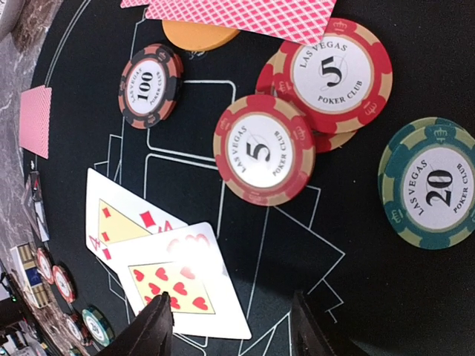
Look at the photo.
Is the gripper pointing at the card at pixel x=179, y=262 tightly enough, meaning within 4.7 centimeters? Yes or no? yes
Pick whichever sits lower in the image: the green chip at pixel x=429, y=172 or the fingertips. the fingertips
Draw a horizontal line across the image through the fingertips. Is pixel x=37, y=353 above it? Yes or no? no
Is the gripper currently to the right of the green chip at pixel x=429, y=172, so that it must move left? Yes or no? no
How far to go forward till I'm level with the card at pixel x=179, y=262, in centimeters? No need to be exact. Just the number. 3
